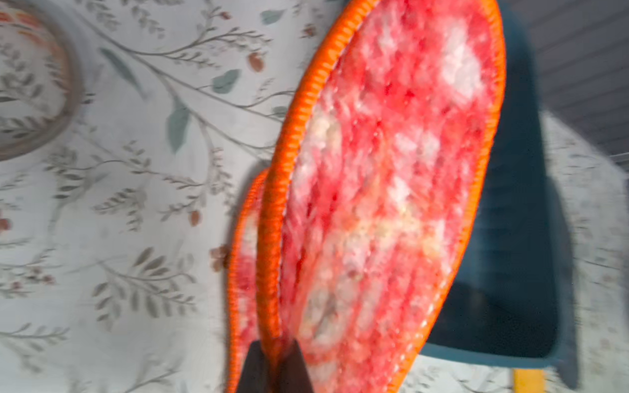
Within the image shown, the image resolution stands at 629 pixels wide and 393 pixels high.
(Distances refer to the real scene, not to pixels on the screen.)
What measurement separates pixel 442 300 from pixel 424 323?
0.014 metres

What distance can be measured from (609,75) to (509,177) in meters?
0.318

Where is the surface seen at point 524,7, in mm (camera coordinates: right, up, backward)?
(270, 233, -459)

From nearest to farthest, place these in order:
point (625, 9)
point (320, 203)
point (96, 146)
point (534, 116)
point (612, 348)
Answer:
point (320, 203) < point (96, 146) < point (534, 116) < point (625, 9) < point (612, 348)

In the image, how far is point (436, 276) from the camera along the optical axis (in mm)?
153

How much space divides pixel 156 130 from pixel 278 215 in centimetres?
16.6

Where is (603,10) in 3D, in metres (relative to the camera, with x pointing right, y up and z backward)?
(0.359, 0.222, -0.456)

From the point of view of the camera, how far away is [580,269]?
0.560m

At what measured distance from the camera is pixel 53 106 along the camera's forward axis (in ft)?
0.575

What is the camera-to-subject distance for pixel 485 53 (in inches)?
5.57

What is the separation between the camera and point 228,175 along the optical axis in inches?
9.38

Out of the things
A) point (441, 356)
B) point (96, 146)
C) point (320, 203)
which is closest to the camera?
point (320, 203)

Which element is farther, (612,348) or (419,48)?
(612,348)

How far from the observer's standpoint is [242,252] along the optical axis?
8.94 inches

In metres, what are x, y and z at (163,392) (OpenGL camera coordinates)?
(-0.089, -0.106, -0.195)

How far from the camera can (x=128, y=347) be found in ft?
0.611

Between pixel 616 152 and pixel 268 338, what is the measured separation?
91.8 centimetres

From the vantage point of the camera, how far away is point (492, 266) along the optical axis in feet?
1.286

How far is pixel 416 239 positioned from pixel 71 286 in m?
0.178

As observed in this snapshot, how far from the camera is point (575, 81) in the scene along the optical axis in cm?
57.8

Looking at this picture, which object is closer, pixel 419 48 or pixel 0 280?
pixel 419 48

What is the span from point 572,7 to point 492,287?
35.1 centimetres

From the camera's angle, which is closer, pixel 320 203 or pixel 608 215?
pixel 320 203
